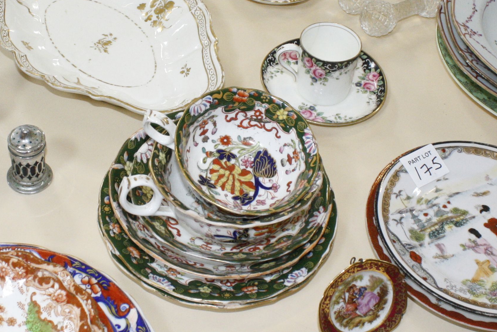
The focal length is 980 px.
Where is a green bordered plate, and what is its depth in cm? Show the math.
Location: (204, 284)
Opposite edges: (103, 238), (303, 284)
Apparent size = √((303 − 103)² + (284 − 238)²) = 205 px
Actual size ≈ 15.8 cm
Distance = focal length × actual size ÷ apparent size = 980 × 15.8 ÷ 205 = 75.5 cm
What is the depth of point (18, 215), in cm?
84.1
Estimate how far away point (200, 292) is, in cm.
75.0
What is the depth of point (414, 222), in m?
0.838
